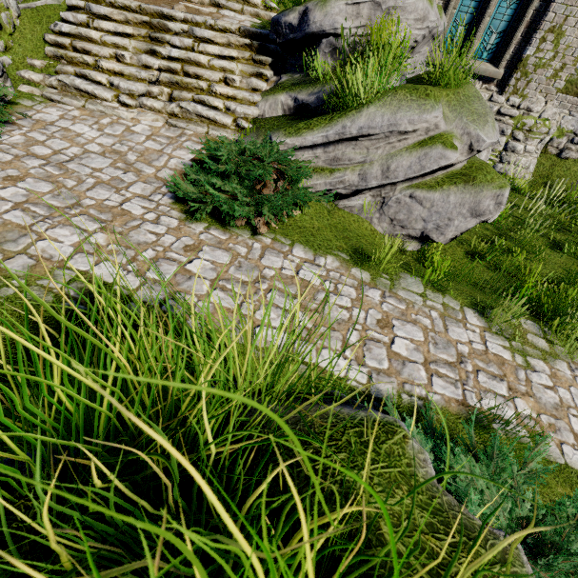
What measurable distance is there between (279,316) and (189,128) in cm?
477

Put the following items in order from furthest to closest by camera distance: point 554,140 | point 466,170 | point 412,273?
point 554,140 > point 466,170 > point 412,273

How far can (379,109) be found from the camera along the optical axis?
490 centimetres

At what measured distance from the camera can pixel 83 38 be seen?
673 centimetres

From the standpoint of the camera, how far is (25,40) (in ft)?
21.4

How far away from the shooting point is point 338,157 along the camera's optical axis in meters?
5.32

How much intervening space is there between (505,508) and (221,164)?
5059 mm

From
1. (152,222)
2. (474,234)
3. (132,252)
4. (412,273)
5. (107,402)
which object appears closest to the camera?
(107,402)

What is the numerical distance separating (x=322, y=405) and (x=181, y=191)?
411 centimetres

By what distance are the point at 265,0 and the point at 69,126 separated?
20.8ft

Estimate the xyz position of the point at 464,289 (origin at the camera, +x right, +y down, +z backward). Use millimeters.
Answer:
(2998, 18, -5229)

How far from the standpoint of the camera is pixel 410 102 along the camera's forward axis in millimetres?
4939

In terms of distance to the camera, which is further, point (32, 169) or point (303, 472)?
point (32, 169)

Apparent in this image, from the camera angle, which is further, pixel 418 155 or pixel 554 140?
pixel 554 140

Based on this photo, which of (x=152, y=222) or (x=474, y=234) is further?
(x=474, y=234)

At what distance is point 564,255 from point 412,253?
4477 millimetres

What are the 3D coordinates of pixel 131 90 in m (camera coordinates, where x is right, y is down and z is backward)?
(-3.25, -4.10, -6.31)

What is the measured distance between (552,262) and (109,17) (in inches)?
454

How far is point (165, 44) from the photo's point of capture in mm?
6795

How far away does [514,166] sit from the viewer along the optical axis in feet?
33.8

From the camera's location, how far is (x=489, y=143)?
5.33 meters

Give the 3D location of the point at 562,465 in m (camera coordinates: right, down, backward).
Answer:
(2.82, 1.82, -3.15)

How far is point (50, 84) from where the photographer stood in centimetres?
623
